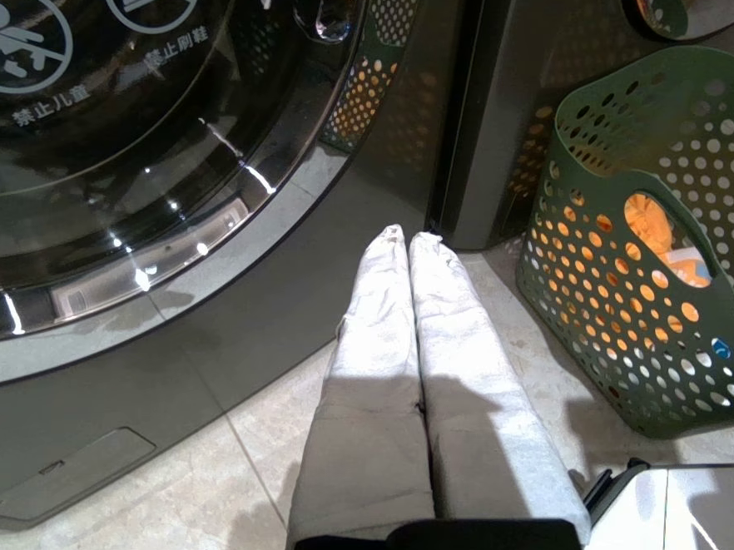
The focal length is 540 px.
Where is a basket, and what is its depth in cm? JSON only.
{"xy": [657, 348], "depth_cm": 56.5}
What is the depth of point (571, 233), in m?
0.605
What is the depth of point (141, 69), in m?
0.310
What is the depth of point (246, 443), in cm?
72.1
